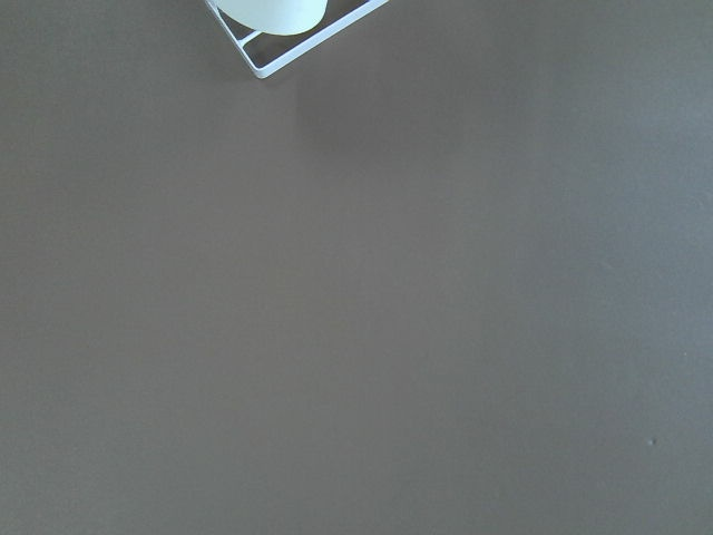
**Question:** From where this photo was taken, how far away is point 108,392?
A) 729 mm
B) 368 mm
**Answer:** B

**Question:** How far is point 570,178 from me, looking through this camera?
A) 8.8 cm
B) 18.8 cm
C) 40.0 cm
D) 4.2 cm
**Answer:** C

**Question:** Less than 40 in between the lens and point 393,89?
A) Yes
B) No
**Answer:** A

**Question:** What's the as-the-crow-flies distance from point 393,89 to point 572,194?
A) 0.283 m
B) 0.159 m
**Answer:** B

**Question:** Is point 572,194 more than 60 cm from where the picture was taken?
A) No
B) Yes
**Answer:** A

